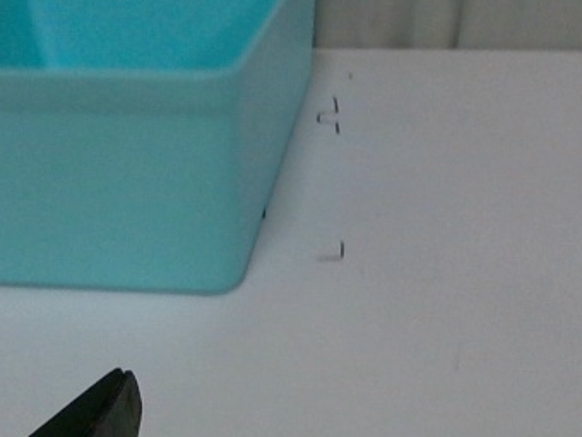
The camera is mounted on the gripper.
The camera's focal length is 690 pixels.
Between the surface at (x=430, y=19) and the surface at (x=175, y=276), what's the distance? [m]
0.376 meters.
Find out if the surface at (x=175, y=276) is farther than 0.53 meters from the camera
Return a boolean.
False
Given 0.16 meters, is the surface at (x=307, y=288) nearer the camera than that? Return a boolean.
False
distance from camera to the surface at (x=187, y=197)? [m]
0.304 meters.
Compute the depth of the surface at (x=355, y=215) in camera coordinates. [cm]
40.3 centimeters.
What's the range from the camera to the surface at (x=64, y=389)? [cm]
29.1 centimeters.
